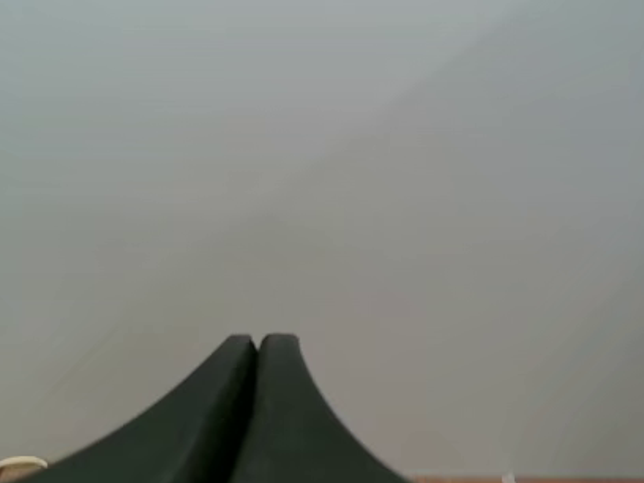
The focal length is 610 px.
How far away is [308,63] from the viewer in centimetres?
47.1

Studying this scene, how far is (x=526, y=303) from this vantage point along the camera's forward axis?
1.750 ft

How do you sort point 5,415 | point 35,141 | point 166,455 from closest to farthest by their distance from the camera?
point 166,455
point 35,141
point 5,415

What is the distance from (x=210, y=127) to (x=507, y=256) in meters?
0.270

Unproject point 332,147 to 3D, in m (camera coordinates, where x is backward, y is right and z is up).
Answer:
(-0.493, 0.008, 0.077)

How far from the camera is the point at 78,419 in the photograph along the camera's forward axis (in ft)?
1.943

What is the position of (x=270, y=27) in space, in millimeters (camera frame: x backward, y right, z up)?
(-462, -40, 165)

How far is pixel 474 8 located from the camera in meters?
0.453

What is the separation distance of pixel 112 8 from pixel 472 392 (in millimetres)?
447

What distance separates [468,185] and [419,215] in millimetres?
47

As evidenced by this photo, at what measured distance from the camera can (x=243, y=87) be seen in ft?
1.570

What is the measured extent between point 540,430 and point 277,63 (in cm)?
40.6

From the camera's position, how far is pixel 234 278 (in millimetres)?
536

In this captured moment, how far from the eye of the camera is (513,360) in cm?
55.2

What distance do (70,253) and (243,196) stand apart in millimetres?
162

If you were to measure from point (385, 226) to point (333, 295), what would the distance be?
0.254 ft

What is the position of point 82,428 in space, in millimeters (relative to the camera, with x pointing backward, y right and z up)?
(-595, -228, -177)

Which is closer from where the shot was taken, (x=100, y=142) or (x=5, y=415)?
(x=100, y=142)

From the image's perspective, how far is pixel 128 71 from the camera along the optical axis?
47.7cm

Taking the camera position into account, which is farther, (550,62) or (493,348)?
(493,348)

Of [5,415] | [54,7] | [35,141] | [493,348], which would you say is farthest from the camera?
[5,415]

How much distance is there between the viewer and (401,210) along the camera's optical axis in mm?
509

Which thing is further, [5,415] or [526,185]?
[5,415]
